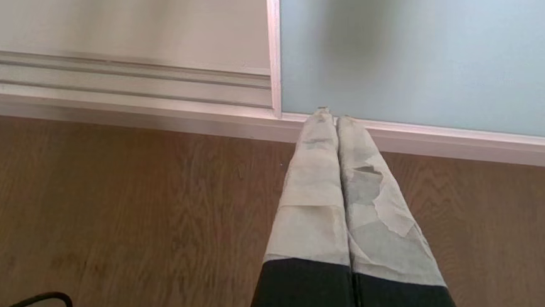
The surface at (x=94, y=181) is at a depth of seventy-six centimetres.
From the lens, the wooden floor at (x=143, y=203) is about seventy-four centimetres away.
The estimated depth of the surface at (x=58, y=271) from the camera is sixty-nine centimetres.
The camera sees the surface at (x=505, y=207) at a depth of seventy-three centimetres.
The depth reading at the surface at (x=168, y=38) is seventy-nine centimetres.
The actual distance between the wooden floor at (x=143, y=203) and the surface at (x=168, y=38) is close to thirty-two centimetres.
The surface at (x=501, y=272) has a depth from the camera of sixty-eight centimetres.
